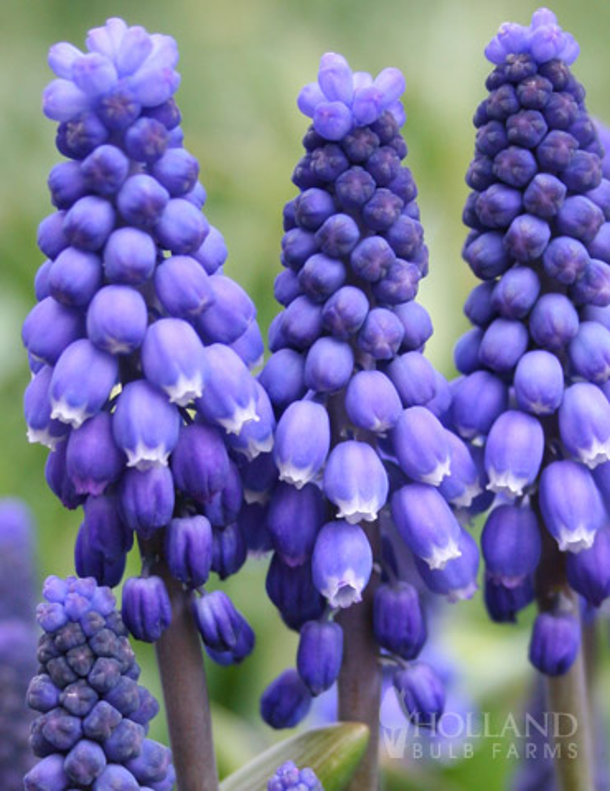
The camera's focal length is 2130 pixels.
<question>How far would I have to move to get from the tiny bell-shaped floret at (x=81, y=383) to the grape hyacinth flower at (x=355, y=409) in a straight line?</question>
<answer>Around 1.9cm</answer>
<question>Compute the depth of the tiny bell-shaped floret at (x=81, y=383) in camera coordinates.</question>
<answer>Around 13.5cm</answer>
